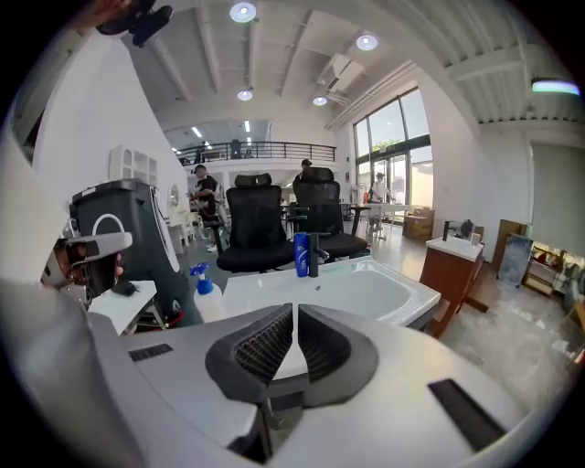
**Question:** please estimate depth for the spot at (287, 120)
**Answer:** It's roughly 494.1 centimeters from the lens.

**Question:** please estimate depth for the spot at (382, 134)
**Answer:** It's roughly 371.0 centimeters from the lens.

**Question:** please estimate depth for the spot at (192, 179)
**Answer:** It's roughly 412.8 centimeters from the lens.

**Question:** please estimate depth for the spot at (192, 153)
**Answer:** It's roughly 431.9 centimeters from the lens.

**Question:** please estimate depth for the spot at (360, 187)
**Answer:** It's roughly 495.9 centimeters from the lens.

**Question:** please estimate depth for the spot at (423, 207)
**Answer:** It's roughly 271.4 centimeters from the lens.

